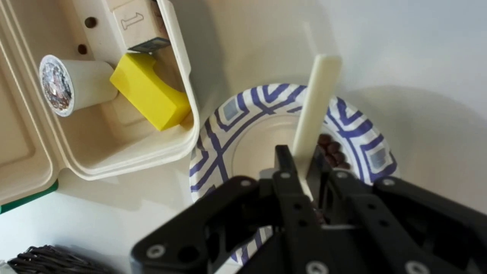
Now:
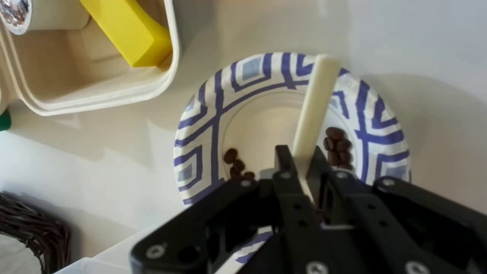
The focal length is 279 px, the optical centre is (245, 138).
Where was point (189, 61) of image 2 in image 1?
[207, 116]
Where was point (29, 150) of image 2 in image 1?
[76, 207]
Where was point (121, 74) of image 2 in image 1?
[150, 134]
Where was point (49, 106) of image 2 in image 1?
[93, 171]
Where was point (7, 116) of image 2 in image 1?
[56, 182]
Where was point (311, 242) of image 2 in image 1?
on the gripper
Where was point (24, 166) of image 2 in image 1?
[72, 221]
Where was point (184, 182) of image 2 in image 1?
hidden
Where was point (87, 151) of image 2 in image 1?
[126, 203]
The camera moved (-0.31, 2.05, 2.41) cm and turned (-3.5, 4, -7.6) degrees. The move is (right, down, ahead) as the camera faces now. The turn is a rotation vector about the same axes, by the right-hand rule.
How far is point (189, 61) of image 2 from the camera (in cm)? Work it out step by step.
In image 1: (207, 116)
Lens distortion: small
With the camera's turn undone = (207, 116) rotated by (3.5, -4, 7.6) degrees = (191, 92)
Disparity in y = 92 - 61 = 31 px
Pixels from centre = 92 - 138 = -46 px
Depth = (focal length * move down - pixels from centre * move ahead) / disparity = (279 * 2.05 - (-46) * 2.41) / 31 = (571.95 - (-110.86)) / 31 = 682.81 / 31 = 22.0 cm
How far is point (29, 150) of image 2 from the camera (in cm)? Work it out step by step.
In image 1: (76, 207)
Lens distortion: small
With the camera's turn undone = (76, 207) rotated by (3.5, -4, 7.6) degrees = (43, 167)
Disparity in y = 167 - 150 = 17 px
Pixels from centre = 167 - 138 = 29 px
Depth = (focal length * move down - pixels from centre * move ahead) / disparity = (279 * 2.05 - 29 * 2.41) / 17 = (571.95 - 69.89) / 17 = 502.06 / 17 = 29.5 cm
